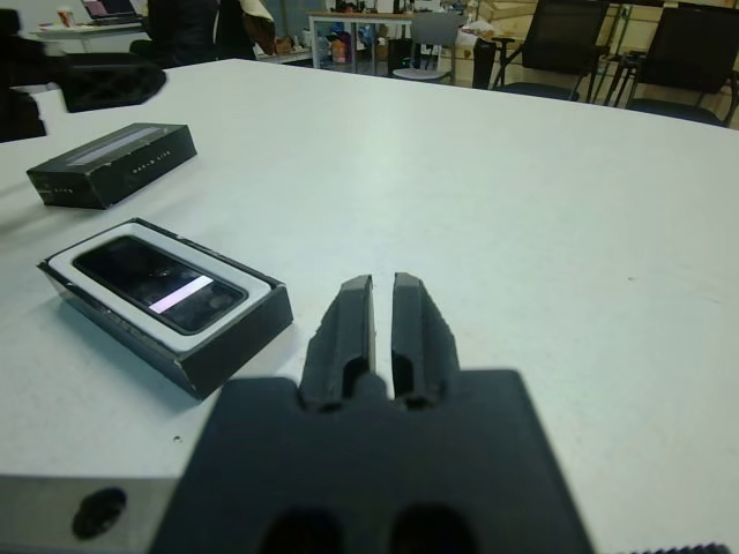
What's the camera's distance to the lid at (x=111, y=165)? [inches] 9.1 inches.
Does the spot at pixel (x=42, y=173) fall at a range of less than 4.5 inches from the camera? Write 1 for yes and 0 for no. 0
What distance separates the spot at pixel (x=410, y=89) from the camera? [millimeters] 518 millimeters.
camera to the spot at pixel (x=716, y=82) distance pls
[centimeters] 175.8 centimeters.
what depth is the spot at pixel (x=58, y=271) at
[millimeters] 146 millimeters.
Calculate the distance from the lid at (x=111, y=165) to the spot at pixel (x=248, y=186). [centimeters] 8.9 centimeters.
